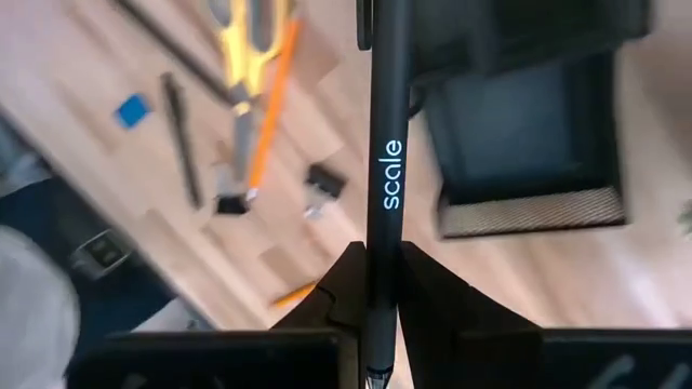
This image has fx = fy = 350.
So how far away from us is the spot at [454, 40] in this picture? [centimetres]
~21.7 cm.

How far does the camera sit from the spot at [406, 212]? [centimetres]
~29.5 cm.

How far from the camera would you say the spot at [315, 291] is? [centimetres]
~7.3 cm.

